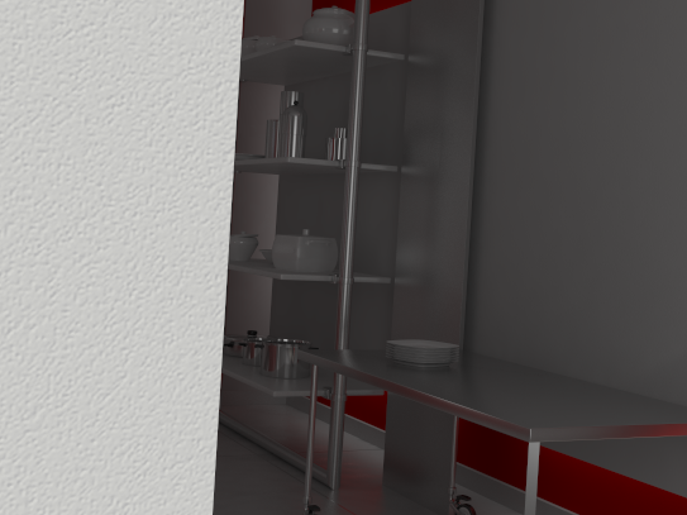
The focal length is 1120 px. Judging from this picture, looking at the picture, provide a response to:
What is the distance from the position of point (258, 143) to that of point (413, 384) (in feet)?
12.2

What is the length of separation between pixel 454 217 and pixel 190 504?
150 inches

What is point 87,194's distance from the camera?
0.77m

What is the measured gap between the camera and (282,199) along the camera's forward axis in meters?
6.51

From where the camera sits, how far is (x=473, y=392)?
3346 mm

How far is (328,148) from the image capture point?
5.10 metres

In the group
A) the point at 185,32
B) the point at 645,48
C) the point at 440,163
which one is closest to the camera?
the point at 185,32

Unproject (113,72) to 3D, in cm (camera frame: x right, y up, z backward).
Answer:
(-16, 13, -77)

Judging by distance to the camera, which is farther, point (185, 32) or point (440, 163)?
point (440, 163)

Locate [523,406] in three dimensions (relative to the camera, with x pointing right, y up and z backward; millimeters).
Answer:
(504, -418, -3133)

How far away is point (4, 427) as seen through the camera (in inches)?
29.7

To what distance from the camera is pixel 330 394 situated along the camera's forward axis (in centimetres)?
492

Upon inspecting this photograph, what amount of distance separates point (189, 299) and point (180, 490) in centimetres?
14

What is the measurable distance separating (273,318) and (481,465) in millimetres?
1951

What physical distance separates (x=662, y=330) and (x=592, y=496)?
1.03m

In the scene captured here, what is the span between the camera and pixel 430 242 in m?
4.73

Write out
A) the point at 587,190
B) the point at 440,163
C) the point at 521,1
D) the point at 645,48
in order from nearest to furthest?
the point at 645,48
the point at 587,190
the point at 521,1
the point at 440,163

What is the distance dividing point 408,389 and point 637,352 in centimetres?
78

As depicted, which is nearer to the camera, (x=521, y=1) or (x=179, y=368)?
(x=179, y=368)

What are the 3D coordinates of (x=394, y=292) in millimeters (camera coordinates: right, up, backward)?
(228, -158, -5023)

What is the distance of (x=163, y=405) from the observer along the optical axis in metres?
0.80

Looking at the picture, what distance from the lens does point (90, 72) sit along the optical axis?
763 millimetres
